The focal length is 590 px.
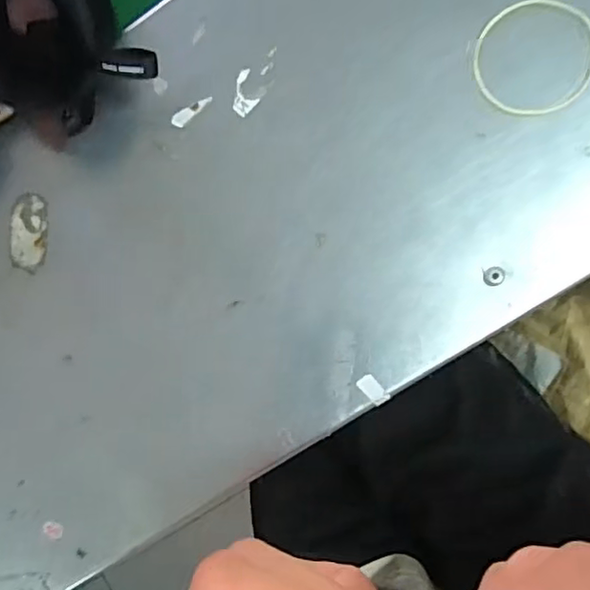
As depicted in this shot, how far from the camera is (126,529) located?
1.005 feet

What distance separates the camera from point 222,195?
1.041 ft

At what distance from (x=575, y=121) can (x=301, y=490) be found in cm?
27.5

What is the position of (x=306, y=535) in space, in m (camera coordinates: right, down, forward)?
(0.007, 0.170, 0.411)

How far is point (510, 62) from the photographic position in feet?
1.041

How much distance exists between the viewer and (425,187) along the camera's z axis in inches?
12.43

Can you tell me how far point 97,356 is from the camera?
311 mm

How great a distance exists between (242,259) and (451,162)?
11.4 cm

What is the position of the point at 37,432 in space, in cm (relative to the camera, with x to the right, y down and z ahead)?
(-14.3, 7.7, 30.7)

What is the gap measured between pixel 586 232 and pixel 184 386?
0.698ft

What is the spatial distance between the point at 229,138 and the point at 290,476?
237 millimetres

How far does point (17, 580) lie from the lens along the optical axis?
0.979 feet

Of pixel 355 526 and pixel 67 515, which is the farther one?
pixel 355 526

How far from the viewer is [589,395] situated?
2.158ft

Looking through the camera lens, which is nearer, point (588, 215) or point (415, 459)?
point (588, 215)

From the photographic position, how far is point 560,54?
1.041ft

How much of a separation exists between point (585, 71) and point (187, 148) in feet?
0.640

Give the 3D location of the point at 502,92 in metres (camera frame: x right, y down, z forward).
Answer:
(0.097, -0.096, 0.317)

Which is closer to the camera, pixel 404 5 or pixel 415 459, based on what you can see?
pixel 404 5

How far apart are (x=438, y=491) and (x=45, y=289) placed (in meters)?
0.284

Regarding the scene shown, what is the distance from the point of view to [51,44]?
0.878ft
